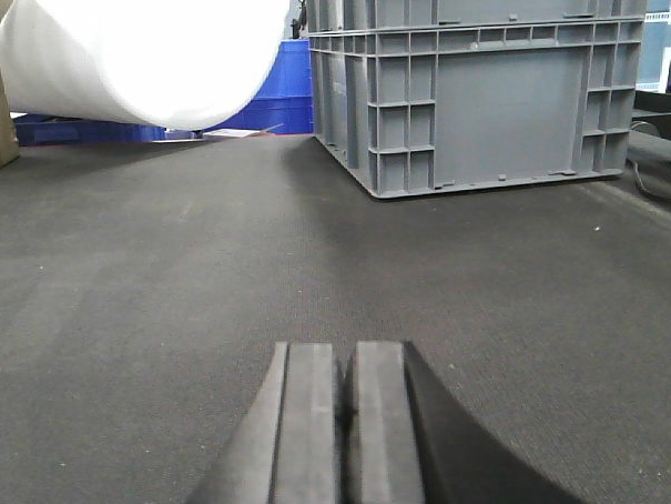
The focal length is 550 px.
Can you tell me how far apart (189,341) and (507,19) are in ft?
1.951

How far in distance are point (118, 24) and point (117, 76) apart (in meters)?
0.092

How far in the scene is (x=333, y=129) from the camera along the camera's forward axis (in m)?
1.119

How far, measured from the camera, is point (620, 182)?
824 millimetres

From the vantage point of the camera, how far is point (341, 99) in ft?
3.292

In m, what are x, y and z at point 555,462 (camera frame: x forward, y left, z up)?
(0.318, -0.125, -0.119)

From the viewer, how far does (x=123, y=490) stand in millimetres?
314

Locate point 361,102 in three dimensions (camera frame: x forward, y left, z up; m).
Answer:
(0.855, -0.040, 0.236)

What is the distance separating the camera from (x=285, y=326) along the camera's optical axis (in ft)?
1.561

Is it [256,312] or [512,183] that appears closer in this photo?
[256,312]

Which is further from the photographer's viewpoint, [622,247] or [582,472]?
[622,247]

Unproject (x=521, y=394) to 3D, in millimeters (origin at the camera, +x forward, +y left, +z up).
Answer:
(376, -126, -96)

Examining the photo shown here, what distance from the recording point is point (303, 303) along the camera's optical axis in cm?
51.6

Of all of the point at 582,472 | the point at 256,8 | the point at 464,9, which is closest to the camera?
the point at 582,472

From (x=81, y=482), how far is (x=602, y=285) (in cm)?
45.2

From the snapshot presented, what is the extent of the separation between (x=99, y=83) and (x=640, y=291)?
3.129 ft

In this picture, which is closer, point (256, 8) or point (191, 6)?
point (191, 6)

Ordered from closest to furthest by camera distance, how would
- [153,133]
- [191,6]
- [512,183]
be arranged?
1. [512,183]
2. [191,6]
3. [153,133]

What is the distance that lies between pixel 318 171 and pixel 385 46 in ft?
0.991

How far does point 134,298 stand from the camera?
1.767 ft

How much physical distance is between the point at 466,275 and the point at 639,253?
7.60 inches

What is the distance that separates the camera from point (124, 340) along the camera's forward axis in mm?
465

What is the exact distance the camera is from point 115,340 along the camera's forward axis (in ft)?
1.528
